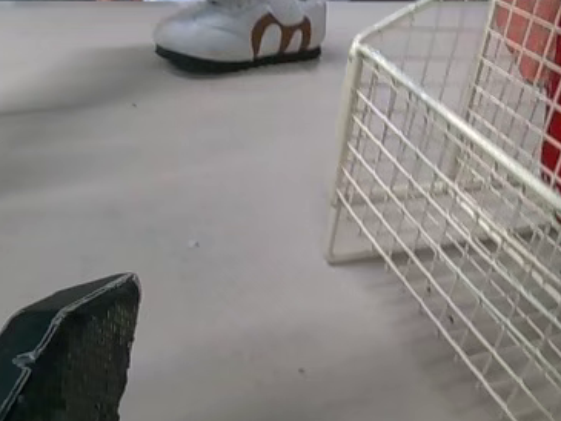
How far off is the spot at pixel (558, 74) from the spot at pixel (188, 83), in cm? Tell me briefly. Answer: About 28.5cm apart.
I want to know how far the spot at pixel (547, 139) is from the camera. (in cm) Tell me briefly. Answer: Close to 23.9cm.
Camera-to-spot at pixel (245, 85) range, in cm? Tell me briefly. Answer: It's roughly 45.8cm from the lens.
